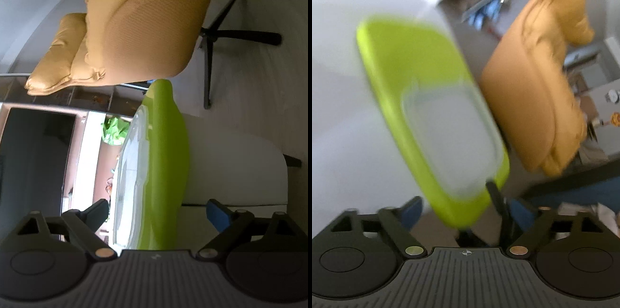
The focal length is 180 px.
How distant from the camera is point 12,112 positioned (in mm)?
1400

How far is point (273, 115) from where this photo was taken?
0.480 meters

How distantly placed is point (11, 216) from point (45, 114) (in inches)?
45.18

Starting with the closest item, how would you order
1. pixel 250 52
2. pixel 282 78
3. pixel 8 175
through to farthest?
pixel 282 78 < pixel 250 52 < pixel 8 175

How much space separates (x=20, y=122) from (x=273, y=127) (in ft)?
6.713

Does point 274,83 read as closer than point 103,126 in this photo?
Yes

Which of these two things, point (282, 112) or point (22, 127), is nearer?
point (282, 112)

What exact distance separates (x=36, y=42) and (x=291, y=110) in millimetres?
3023

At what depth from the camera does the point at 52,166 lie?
1476 mm

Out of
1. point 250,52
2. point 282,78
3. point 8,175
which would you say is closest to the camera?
point 282,78

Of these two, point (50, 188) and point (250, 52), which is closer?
point (250, 52)

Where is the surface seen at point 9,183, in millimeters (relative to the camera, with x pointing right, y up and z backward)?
(-1515, -290, -1365)

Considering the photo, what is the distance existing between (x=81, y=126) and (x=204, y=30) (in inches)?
51.94

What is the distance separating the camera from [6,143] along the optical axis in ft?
4.516

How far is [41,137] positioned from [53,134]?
0.138 metres

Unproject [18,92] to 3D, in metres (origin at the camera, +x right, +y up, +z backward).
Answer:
(-1.580, 0.731, -1.508)

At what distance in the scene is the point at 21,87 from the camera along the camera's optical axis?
60.64 inches

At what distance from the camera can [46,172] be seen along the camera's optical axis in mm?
1461

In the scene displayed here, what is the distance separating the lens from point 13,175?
1.384 metres

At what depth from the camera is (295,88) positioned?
379mm

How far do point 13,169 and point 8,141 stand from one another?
307 mm

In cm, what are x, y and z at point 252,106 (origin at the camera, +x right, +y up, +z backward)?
(37.7, 18.6, -58.5)

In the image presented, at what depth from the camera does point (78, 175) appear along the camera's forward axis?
151.7cm
